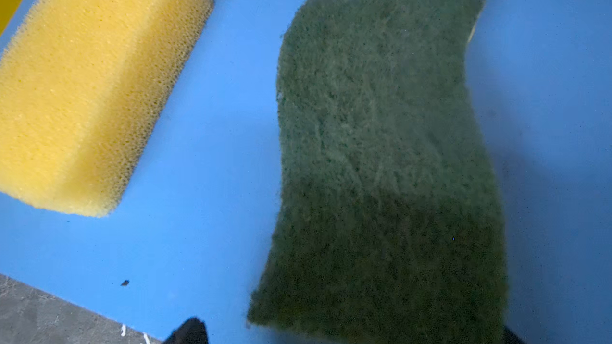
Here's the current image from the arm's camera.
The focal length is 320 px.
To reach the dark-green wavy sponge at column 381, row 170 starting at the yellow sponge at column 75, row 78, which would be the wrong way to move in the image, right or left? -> left
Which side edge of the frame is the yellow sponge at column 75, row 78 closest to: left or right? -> left
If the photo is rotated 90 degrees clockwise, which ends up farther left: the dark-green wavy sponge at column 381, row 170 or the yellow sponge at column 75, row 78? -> the dark-green wavy sponge
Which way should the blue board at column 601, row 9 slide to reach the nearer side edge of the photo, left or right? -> right
